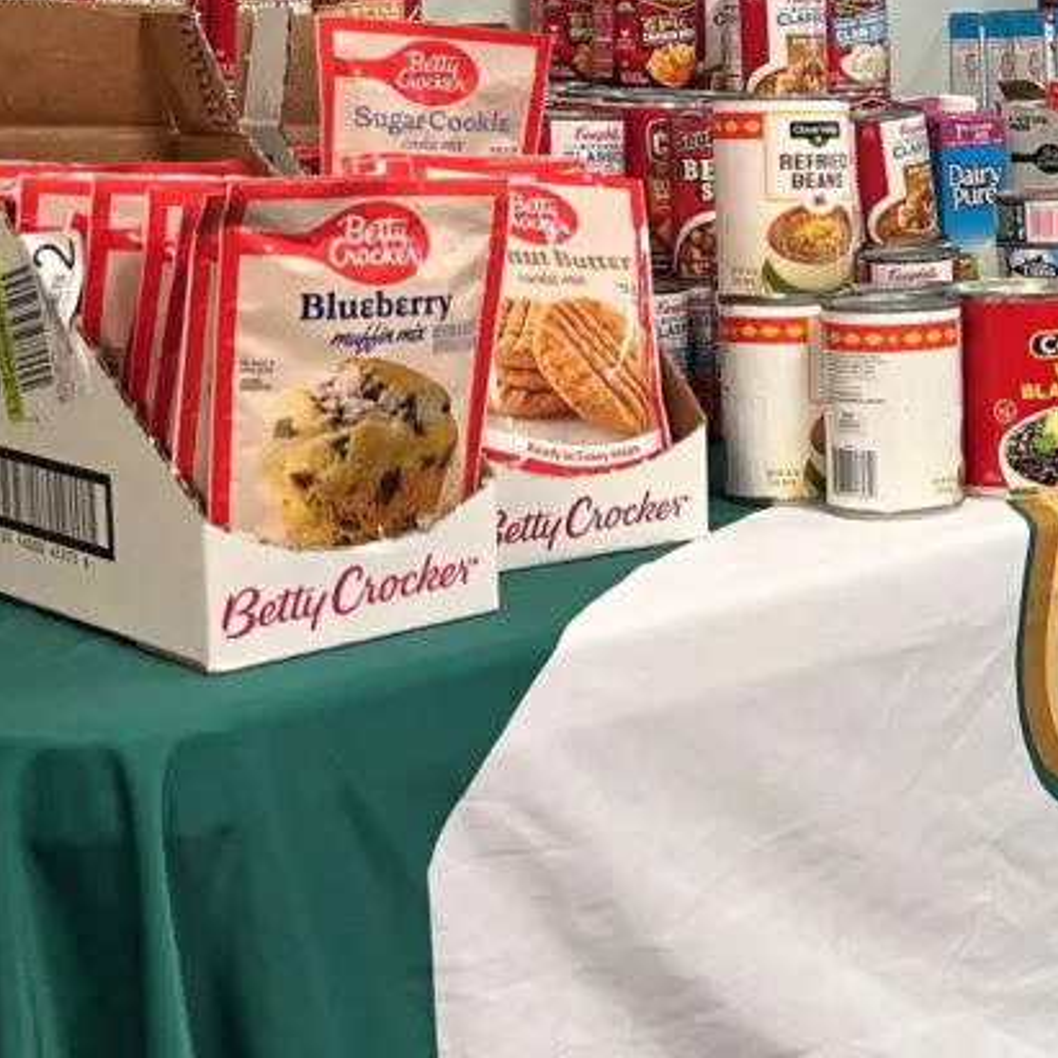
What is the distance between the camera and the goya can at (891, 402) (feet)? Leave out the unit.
5.7
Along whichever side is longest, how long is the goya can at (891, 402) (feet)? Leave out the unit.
0.4
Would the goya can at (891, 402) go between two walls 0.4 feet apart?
yes
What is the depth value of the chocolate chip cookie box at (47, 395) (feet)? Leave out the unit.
5.0
